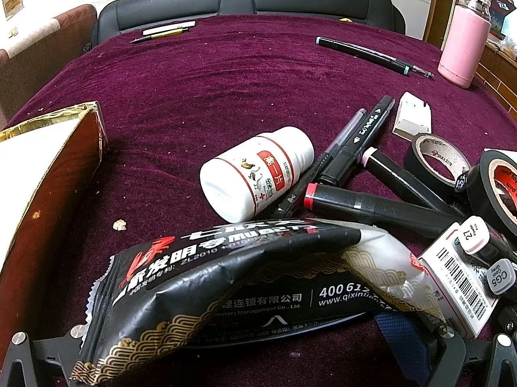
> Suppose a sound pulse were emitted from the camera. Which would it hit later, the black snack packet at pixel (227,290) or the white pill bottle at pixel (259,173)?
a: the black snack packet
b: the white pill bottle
b
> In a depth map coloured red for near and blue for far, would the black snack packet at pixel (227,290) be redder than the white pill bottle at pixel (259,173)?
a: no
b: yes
b
